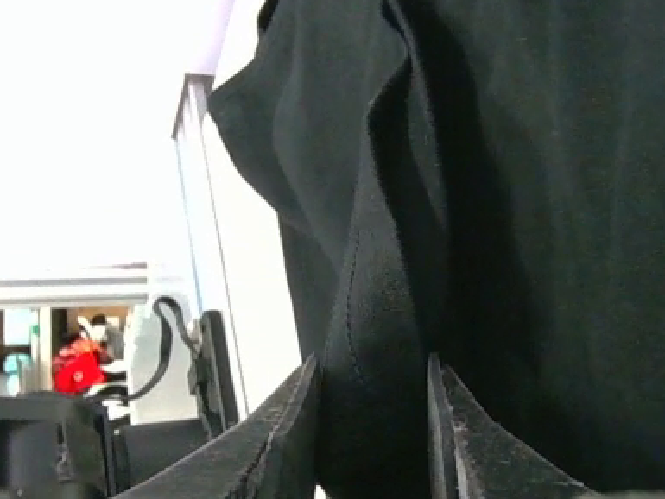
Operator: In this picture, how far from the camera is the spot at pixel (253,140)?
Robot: 29.0 cm
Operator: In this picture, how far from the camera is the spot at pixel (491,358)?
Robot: 15.6 cm
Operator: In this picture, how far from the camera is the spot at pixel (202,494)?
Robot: 7.9 cm
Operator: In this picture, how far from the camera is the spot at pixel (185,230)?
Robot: 55.7 cm
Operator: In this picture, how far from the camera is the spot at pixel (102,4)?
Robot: 47.9 cm
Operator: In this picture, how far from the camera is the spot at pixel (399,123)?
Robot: 17.5 cm
